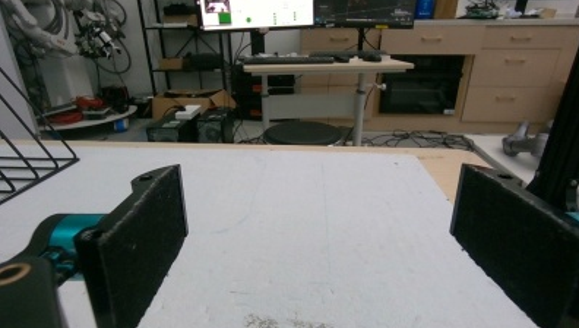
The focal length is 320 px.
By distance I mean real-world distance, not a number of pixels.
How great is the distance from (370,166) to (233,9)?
5.017ft

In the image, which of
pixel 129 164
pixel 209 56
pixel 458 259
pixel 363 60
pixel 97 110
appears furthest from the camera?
pixel 209 56

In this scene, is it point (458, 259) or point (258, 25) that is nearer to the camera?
point (458, 259)

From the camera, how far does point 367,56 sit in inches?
64.83

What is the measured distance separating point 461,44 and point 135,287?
2.746 meters

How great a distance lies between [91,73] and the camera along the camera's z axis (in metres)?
3.040

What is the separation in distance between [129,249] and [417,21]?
263.6 cm

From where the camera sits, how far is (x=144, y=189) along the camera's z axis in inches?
3.04

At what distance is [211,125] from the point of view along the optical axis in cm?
177.7

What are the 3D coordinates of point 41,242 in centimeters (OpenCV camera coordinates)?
(-5.1, 1.6, 6.4)

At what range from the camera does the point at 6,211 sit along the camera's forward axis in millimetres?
302

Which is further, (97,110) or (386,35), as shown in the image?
(97,110)

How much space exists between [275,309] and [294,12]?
172.3 centimetres

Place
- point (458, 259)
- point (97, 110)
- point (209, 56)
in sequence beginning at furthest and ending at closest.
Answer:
point (209, 56) → point (97, 110) → point (458, 259)

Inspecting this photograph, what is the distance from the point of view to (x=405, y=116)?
8.439 feet

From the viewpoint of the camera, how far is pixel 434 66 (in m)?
2.479

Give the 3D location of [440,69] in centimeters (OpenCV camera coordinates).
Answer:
(117.7, -73.4, 248.5)

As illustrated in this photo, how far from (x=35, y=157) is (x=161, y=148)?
17.0cm

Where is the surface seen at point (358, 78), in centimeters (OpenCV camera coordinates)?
(41.1, -50.8, 189.6)

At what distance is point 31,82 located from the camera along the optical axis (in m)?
2.523

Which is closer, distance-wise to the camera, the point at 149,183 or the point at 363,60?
the point at 149,183

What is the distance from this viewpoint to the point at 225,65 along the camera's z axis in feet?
10.151

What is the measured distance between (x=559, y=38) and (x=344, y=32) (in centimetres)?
151.6
